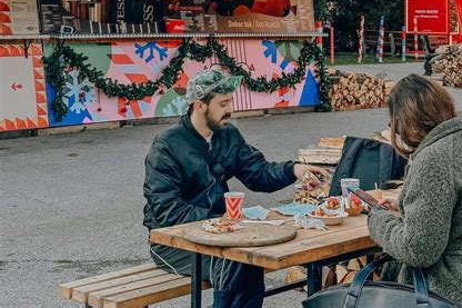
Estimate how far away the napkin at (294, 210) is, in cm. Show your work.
Edges: (275, 210), (316, 206)
Actual size ≈ 20.8 cm
Size in pixels = √((316 − 275)² + (210 − 206)²) = 41 px
Focal length ≈ 1020 px
Distance from the camera = focal length × actual size ÷ size in pixels = 1020 × 20.8 ÷ 41 = 517.5 cm
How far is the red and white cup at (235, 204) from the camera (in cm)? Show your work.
Edges: (234, 191), (234, 219)
Actual size ≈ 12.9 cm
Size in pixels = 219 − 191 = 28 px
Distance from the camera = focal length × actual size ÷ size in pixels = 1020 × 12.9 ÷ 28 = 469.9 cm
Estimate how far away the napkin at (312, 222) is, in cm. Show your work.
Edges: (293, 219), (326, 225)
Actual size ≈ 15.2 cm
Size in pixels = √((326 − 293)² + (225 − 219)²) = 34 px
Distance from the camera = focal length × actual size ÷ size in pixels = 1020 × 15.2 ÷ 34 = 456.0 cm
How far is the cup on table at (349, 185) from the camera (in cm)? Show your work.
Edges: (345, 178), (345, 202)
Actual size ≈ 11.7 cm
Size in pixels = 202 − 178 = 24 px
Distance from the camera = focal length × actual size ÷ size in pixels = 1020 × 11.7 ÷ 24 = 497.2 cm
